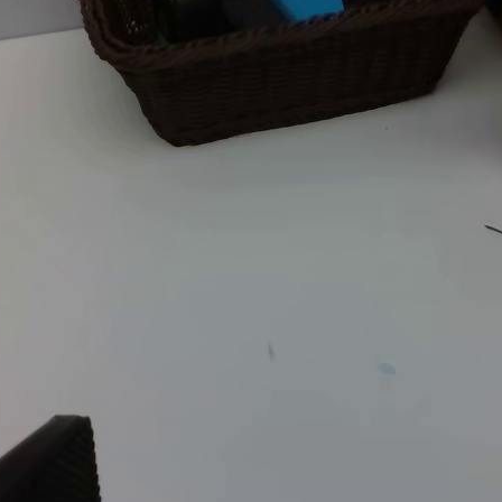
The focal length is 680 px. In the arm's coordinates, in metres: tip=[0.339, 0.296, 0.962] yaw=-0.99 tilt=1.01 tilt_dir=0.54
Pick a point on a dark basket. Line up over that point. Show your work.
Dark basket: at (371, 56)
Going straight down, the gripper lands: below the image
Offset right in the image ≈ 0.071 m
Offset up in the image ≈ 0.370 m
Image right, in the arm's axes = (cos(yaw), sin(yaw)) = (cos(-0.99), sin(-0.99)) = (0.549, -0.836)
Image up, in the arm's axes = (-sin(yaw), cos(yaw)) = (0.836, 0.549)
Move = offset right × image right + offset up × image up = 0.071 × (0.549, -0.836) + 0.370 × (0.836, 0.549) = (0.348, 0.144) m
Target = tip + move = (0.339, 0.296) + (0.348, 0.144) = (0.687, 0.440) m
Distance to move = √(0.348² + 0.144²) = 0.377 m
Lined up to begin with (within 0.02 m)? 0.377 ≥ 0.02, so no
